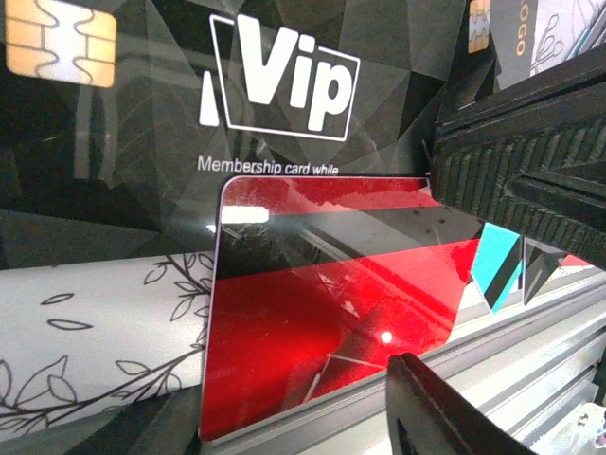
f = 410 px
Input: Which object lies further away from the lens, the spot at x=18, y=416 or the spot at x=465, y=23?
Output: The spot at x=465, y=23.
Input: Need the closer of the spot at x=222, y=350 and the spot at x=565, y=329 to the camera.
Output: The spot at x=222, y=350.
Input: How far away does the spot at x=440, y=292 sit from the point where this was shot?
Output: Around 0.118 m.
Input: From where this photo was taken, how far away is the spot at x=469, y=172?
Output: Around 0.084 m.
Input: What's the z-distance of the spot at x=221, y=383 from the camera?
Output: Around 0.078 m.
Input: How far is it from the spot at x=222, y=350 over to the spot at x=18, y=416?
Output: Around 0.032 m.
Input: I need the actual distance from the spot at x=440, y=292 to the spot at x=465, y=23, not the on-screen one.
Output: Around 0.070 m.
